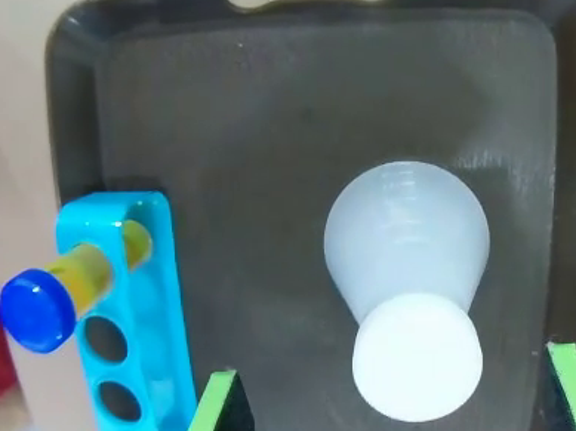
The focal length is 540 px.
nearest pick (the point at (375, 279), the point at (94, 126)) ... The point at (375, 279).
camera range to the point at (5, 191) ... 32 cm.
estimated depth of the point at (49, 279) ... 20 cm.
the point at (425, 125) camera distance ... 26 cm.
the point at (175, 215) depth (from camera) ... 30 cm.
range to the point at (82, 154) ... 29 cm.
